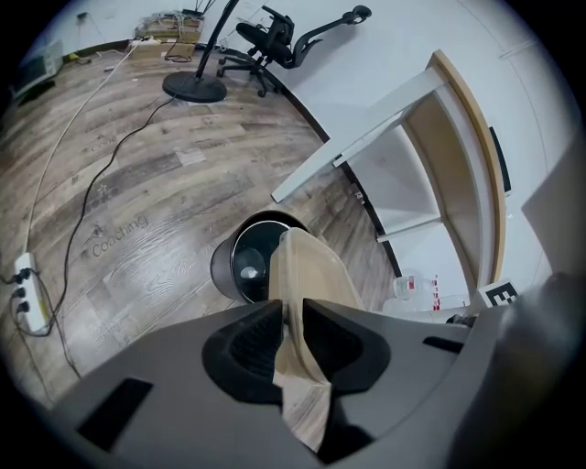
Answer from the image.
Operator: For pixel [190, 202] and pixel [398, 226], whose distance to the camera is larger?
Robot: pixel [398, 226]
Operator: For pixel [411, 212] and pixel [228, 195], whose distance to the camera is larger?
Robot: pixel [411, 212]
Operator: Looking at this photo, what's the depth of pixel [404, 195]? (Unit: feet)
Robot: 4.1
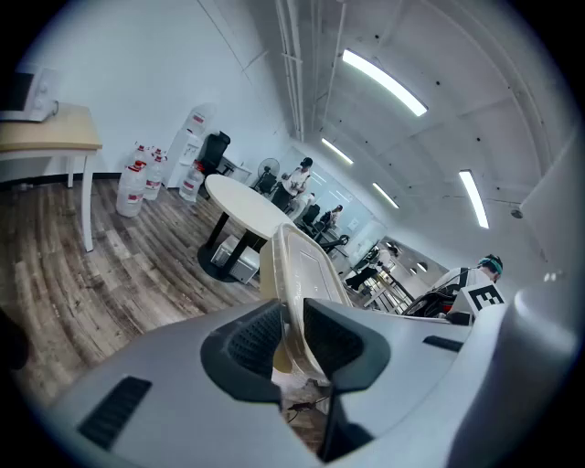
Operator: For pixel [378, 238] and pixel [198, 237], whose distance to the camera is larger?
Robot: pixel [378, 238]
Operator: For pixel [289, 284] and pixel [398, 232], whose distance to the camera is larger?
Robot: pixel [398, 232]
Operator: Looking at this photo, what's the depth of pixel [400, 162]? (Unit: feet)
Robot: 10.8
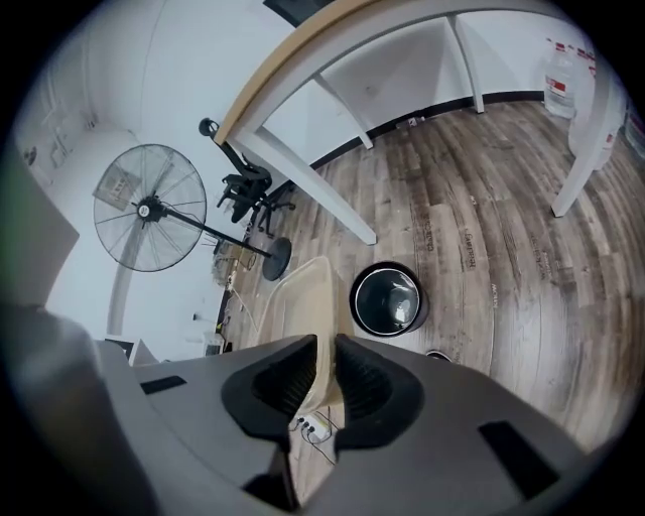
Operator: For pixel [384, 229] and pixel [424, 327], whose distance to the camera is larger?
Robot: pixel [384, 229]
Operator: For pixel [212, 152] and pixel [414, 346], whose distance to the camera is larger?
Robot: pixel [212, 152]
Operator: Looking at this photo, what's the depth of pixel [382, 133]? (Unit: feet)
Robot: 3.7
